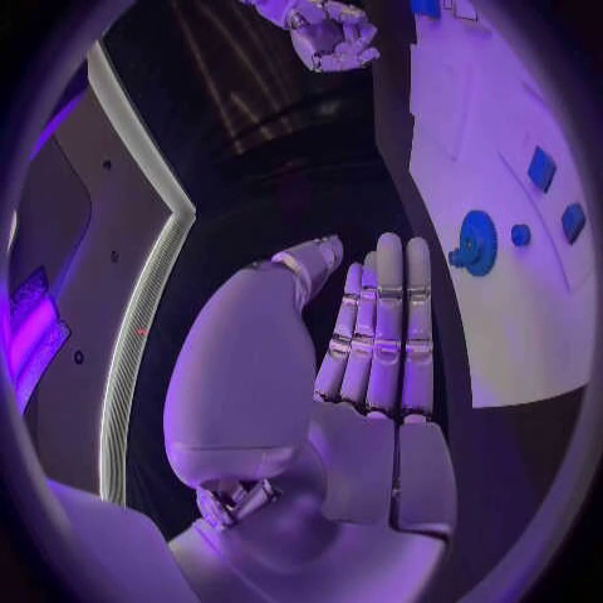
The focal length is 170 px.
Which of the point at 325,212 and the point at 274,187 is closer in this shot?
the point at 325,212

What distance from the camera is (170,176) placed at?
3.220 ft

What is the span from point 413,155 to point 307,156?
0.850 metres

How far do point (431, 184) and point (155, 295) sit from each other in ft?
5.631

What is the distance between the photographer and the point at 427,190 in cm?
25.8

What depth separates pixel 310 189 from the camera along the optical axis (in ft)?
2.985

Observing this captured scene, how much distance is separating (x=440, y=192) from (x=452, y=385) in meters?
0.273

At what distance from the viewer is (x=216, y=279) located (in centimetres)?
94.5

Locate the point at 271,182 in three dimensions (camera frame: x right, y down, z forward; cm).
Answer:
(-22.2, -65.7, 106.4)

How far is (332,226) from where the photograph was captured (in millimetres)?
771

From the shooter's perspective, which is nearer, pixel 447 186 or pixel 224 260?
pixel 447 186

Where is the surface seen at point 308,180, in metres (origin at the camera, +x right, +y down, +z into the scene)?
(0.025, -0.592, 0.945)

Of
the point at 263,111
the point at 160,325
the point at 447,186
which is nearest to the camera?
the point at 447,186

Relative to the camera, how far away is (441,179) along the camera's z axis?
200mm

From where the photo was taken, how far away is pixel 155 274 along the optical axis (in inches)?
43.46

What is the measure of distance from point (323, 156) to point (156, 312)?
157.2cm

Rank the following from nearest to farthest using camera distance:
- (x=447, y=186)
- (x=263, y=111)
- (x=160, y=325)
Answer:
(x=447, y=186) → (x=263, y=111) → (x=160, y=325)

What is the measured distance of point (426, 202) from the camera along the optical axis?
27.4cm

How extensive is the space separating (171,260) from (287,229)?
3.685ft

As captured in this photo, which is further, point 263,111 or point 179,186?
point 179,186

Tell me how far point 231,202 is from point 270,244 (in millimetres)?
610

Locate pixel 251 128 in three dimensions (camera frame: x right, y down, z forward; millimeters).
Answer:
(-327, -868, 839)

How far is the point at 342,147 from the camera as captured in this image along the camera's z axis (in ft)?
2.813
